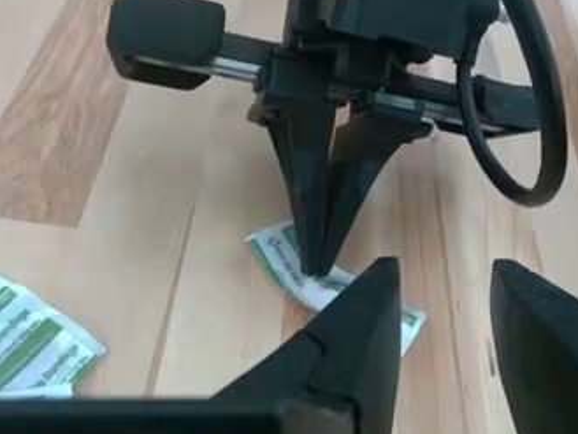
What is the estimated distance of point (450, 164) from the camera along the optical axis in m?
0.313

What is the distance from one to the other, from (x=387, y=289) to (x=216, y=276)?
168mm

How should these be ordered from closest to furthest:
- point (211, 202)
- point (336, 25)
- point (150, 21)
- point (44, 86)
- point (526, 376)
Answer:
point (526, 376) → point (336, 25) → point (150, 21) → point (211, 202) → point (44, 86)

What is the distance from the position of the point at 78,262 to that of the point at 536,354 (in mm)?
205

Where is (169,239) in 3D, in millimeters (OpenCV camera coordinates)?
(-49, 9, 258)

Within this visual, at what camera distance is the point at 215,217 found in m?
0.268

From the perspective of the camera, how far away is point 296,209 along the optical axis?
25.2 centimetres

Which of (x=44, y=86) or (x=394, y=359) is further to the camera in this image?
(x=44, y=86)

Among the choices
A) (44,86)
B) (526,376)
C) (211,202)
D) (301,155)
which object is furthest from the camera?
(44,86)

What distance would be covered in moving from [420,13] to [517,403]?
147mm

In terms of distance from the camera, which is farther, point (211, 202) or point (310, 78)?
point (211, 202)

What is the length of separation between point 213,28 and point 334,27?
0.182 feet

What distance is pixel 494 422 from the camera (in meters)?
0.232

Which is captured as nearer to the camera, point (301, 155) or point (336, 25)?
point (336, 25)

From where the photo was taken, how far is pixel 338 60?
0.230 meters

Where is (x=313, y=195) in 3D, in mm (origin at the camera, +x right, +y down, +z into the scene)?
(11, -9, 249)

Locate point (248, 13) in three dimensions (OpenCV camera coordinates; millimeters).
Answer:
(-24, -126, 355)

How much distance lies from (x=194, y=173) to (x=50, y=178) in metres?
0.059

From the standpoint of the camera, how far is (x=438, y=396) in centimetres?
23.5

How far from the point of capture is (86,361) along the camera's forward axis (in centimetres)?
22.3

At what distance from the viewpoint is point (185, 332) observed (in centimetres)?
23.5

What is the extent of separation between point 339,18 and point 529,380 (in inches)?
5.83

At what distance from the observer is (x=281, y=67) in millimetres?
235
